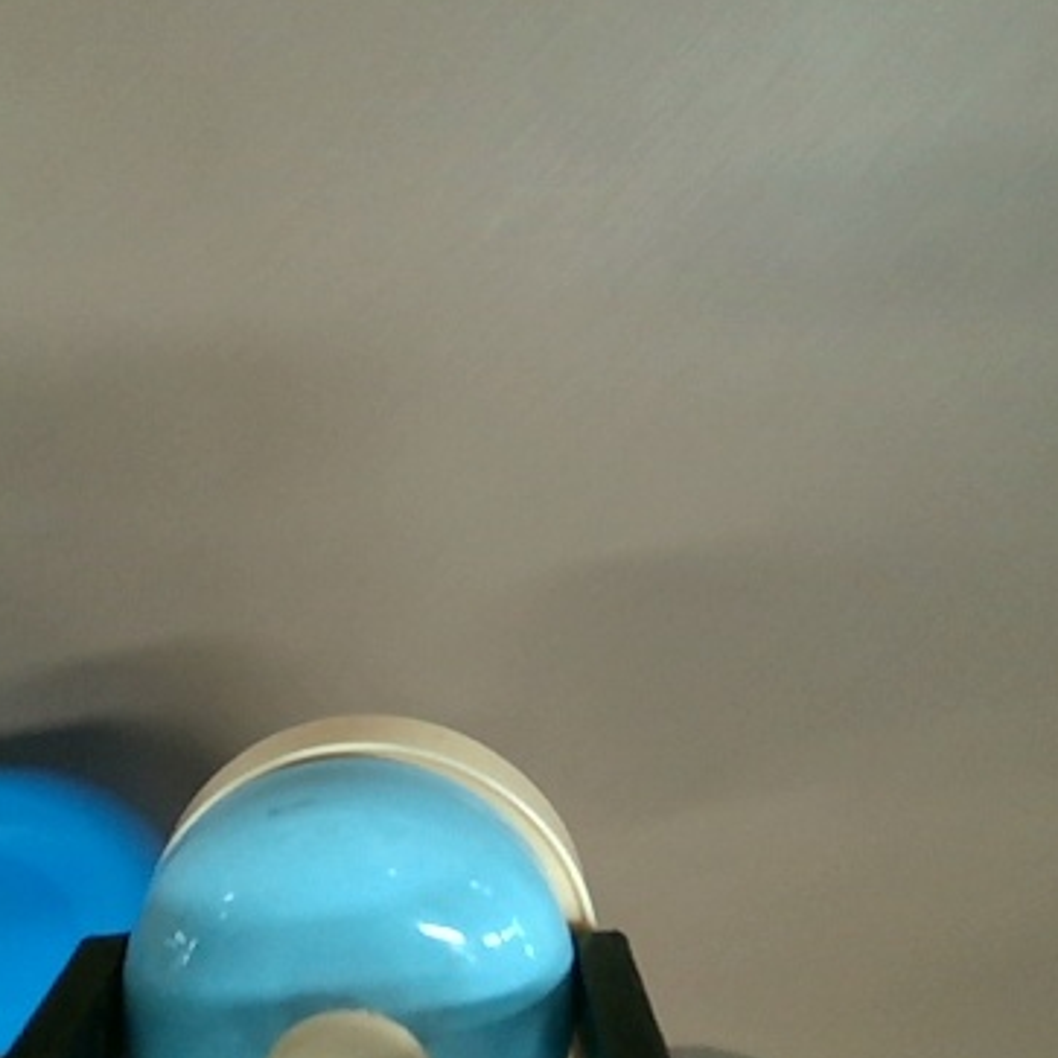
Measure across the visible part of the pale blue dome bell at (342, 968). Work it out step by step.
True size ≈ 5.3 cm
Opposite edges: (131, 935), (572, 1005)
Apparent size = √((572 - 131)² + (1005 - 935)²) = 447 px
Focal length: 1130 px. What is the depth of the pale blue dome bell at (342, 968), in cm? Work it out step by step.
Distance from the camera = focal length × true size / apparent size = 1130 × 5.3 / 447 = 13.4 cm
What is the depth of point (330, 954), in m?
0.124
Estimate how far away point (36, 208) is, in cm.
22.6
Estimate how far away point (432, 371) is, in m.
0.242
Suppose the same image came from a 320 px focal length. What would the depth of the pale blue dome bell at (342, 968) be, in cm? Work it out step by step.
Distance from the camera = focal length × true size / apparent size = 320 × 5.3 / 447 = 3.8 cm
